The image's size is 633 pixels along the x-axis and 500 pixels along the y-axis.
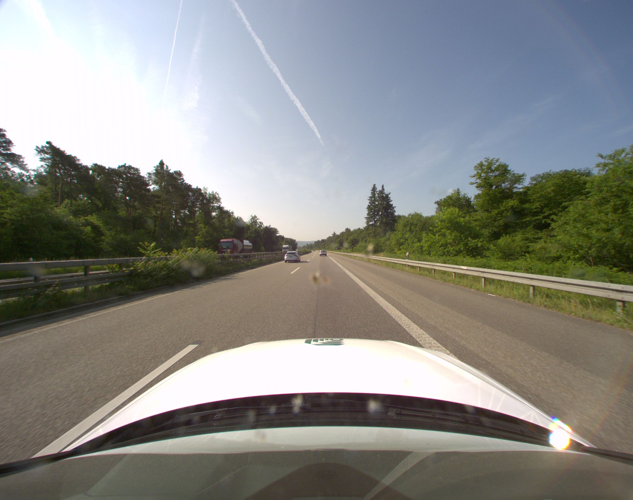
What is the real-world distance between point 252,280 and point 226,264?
259 inches

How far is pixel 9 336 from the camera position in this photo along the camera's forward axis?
4.60 m

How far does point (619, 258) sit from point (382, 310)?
61.0 ft

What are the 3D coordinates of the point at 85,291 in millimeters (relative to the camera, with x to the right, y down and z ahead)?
(-7139, 1273, 7177)

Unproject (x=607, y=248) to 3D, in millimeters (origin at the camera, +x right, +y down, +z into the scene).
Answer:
(16774, -7, 13880)

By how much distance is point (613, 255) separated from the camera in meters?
14.4

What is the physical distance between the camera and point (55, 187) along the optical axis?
168 feet

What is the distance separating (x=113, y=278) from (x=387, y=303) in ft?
31.6

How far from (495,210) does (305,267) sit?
28646 mm

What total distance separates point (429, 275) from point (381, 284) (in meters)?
3.90

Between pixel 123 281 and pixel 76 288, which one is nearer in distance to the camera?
pixel 76 288

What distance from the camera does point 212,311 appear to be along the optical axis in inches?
246

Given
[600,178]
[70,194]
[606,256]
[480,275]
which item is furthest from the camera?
[70,194]

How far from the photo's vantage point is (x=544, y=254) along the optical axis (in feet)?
66.1

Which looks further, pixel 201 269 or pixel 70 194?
pixel 70 194

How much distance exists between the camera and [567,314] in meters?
5.41

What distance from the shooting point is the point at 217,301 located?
754 cm

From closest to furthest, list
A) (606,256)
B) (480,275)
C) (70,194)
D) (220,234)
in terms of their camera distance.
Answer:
1. (480,275)
2. (606,256)
3. (70,194)
4. (220,234)

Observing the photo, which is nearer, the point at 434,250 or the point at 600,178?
the point at 600,178

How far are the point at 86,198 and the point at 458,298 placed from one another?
249 ft

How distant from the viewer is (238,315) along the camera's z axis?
18.9 feet

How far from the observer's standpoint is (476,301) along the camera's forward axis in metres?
6.87

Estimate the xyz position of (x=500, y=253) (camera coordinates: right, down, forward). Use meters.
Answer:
(15.99, 0.40, 21.05)
